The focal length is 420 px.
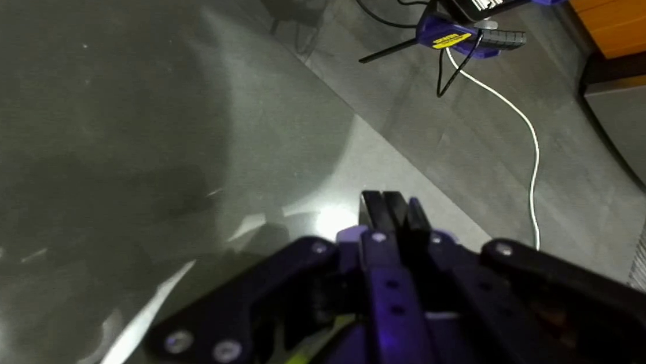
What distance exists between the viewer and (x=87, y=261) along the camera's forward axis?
0.181 m

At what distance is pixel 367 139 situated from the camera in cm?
26.4

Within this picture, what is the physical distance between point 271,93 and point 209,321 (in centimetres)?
15.9

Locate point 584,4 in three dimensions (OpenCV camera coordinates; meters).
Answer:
(1.153, -0.785, 1.912)

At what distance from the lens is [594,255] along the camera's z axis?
229.7cm

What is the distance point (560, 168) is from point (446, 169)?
2.686 ft

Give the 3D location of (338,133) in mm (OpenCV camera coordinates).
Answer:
(9, -29, 252)

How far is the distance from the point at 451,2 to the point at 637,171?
2624 millimetres

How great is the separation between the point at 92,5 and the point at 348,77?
1.229 meters

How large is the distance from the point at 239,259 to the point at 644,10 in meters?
2.224

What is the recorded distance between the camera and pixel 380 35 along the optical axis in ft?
4.741

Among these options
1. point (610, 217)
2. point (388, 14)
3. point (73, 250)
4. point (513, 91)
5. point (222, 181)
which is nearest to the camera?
point (73, 250)

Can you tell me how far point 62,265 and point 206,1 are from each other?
0.458 ft

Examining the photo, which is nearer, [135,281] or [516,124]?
[135,281]

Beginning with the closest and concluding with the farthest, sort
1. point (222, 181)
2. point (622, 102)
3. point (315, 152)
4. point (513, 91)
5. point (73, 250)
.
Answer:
point (73, 250) < point (222, 181) < point (315, 152) < point (513, 91) < point (622, 102)

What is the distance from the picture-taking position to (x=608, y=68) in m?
2.082

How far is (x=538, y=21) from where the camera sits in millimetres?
1972

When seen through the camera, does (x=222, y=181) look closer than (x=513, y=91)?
Yes

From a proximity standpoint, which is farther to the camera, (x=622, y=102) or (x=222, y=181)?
(x=622, y=102)

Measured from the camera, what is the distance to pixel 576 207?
218.0cm

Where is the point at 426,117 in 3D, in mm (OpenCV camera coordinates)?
(378, -237, 1570)

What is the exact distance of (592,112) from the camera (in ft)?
7.345

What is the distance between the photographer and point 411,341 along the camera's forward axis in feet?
0.257
